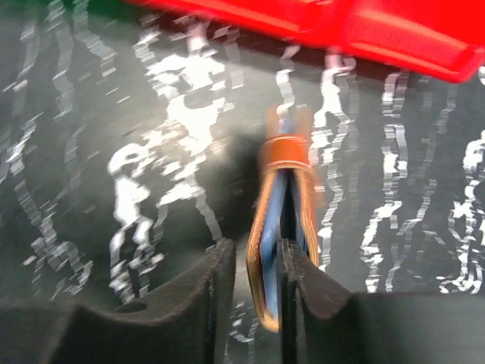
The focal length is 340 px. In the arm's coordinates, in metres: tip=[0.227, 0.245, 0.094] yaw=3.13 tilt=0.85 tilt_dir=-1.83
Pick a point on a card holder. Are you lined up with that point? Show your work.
Card holder: pixel (286, 166)
Where the gripper would land if it went straight down: (255, 246)
Error right in the picture ≈ 0.013 m
Error up in the picture ≈ 0.035 m
Picture right, in the arm's axes = (cos(yaw), sin(yaw)) = (cos(3.13), sin(3.13)) = (-1.000, 0.012)
Picture up, in the arm's axes = (-sin(yaw), cos(yaw)) = (-0.012, -1.000)
Move = error right × picture right + error up × picture up = 0.013 × (-1.000, 0.012) + 0.035 × (-0.012, -1.000) = (-0.013, -0.035) m
Goal = tip + move = (0.227, 0.245) + (-0.013, -0.035) = (0.214, 0.210) m
Length of the move = √((-0.013)² + (-0.035)²) = 0.037 m
Lined up (within 0.02 m)? 0.037 ≥ 0.02, so no
